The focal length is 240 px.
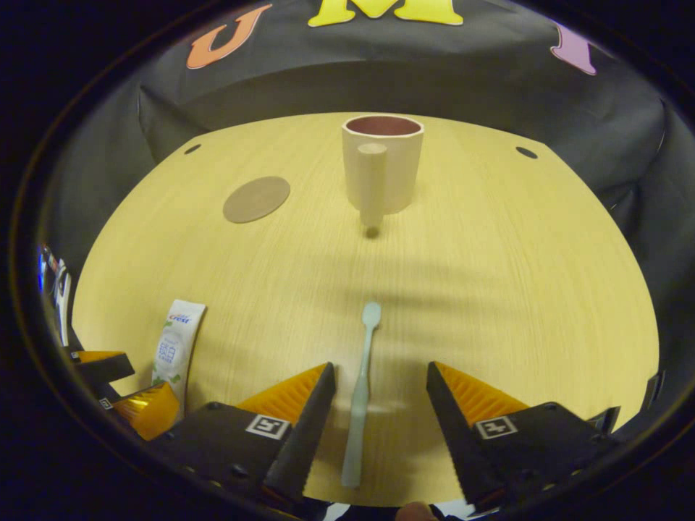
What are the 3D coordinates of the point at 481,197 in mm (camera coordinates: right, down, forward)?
(161, -92, 242)

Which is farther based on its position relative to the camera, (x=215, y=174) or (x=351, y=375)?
(x=215, y=174)

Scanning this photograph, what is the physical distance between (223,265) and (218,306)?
0.049 meters

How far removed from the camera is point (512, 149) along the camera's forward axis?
0.333m

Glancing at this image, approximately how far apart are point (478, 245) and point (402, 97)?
466 millimetres

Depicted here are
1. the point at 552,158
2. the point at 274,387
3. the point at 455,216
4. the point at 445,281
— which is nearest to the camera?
the point at 274,387

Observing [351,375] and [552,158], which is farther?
[552,158]

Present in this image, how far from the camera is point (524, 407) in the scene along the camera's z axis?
0.061 meters

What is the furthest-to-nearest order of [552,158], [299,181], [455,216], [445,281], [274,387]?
[552,158], [299,181], [455,216], [445,281], [274,387]

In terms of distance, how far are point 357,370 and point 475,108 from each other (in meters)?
0.618

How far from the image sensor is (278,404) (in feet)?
0.294

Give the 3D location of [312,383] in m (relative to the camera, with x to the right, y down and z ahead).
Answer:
(-0.023, 0.079, 0.115)

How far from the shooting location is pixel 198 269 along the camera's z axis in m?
0.213

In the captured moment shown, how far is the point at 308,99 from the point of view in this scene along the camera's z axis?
0.443 meters

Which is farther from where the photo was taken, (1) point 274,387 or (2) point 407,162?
(2) point 407,162

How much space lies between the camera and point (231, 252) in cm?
22.2

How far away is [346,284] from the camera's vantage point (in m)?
0.188

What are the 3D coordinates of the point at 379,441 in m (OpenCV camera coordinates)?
(0.015, 0.139, 0.110)

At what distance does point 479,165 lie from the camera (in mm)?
289

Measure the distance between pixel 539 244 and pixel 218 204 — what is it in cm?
40.6

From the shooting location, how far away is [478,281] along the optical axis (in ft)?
0.578

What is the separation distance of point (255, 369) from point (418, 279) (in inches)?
6.13

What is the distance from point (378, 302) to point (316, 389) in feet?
0.297
